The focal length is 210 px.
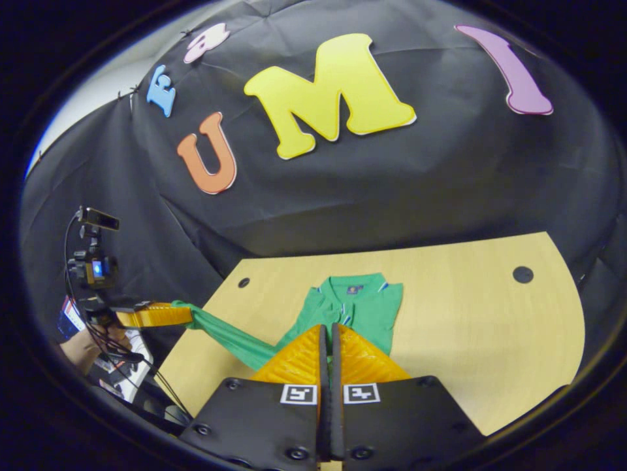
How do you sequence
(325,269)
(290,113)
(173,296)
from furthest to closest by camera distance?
(173,296) > (325,269) > (290,113)

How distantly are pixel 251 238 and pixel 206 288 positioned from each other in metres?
0.43

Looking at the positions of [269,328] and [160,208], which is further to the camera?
[160,208]

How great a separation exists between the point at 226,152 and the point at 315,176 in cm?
30.7

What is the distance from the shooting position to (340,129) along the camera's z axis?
1.328 ft

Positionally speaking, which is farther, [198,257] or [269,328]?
[198,257]

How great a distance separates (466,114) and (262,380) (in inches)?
19.70

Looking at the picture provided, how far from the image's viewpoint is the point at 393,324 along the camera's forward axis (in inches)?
13.94

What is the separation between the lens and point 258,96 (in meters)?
0.41

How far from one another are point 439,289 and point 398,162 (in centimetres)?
32.3

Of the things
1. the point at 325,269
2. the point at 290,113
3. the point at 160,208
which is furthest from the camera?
the point at 160,208

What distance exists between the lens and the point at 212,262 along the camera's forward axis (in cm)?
96.1

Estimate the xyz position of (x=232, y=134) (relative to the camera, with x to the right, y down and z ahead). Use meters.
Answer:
(-0.242, -0.334, 0.516)

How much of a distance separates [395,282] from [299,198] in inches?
13.91

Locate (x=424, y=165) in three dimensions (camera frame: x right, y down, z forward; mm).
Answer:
(232, -169, 375)

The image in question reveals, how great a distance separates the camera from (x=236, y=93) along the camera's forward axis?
427mm

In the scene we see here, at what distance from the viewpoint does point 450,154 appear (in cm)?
33.1

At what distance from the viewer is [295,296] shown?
1.815 ft

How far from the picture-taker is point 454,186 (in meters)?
0.37

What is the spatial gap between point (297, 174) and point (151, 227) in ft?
2.37

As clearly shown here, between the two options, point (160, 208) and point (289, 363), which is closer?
point (289, 363)

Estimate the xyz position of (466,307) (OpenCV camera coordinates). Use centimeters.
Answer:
(29.6, 15.8, 30.6)

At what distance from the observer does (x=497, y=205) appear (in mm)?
344
